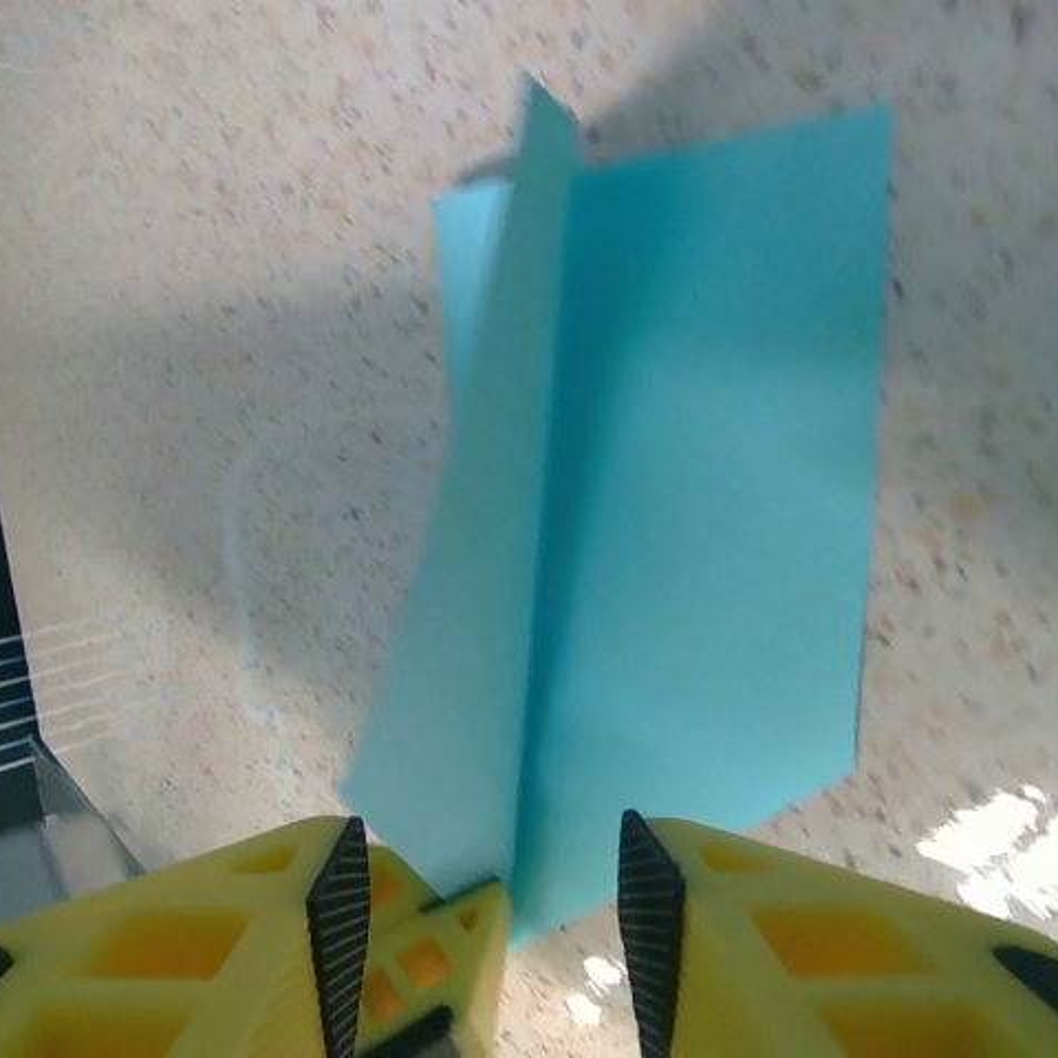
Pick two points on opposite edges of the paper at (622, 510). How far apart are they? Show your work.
Actual size ≈ 15.8 cm
Endpoints: (590, 908), (651, 159)
Size in pixels = √((651 - 590)² + (908 - 159)²) = 751 px
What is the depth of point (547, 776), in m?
0.201
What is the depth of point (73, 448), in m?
0.467
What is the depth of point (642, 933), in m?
0.082
